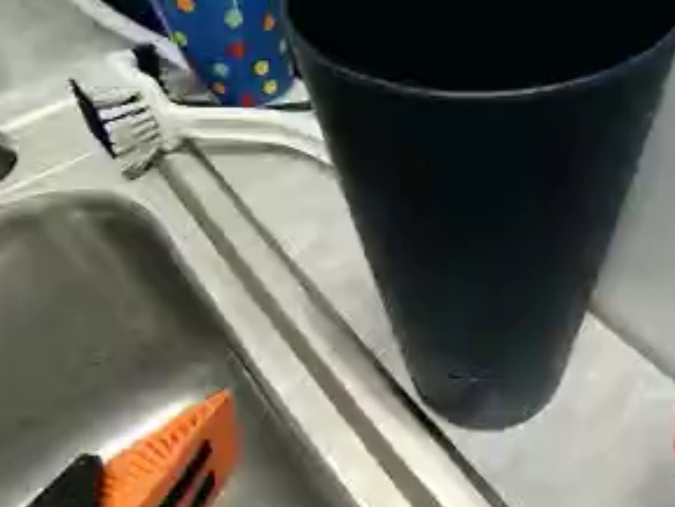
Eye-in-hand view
distance camera the white-handled brush at 209,127
35.9 centimeters.

How far is pixel 536,300 from me, looking through this camera?
14.8 centimeters.

In the actual world, the tall black cup at 482,195 is how far from the white-handled brush at 209,127?
27.3 centimeters.

What is the range offset of pixel 218,171 behind pixel 197,484?
19.9 centimeters.

camera to the tall black cup at 482,195 distance pls
11.5 centimeters.

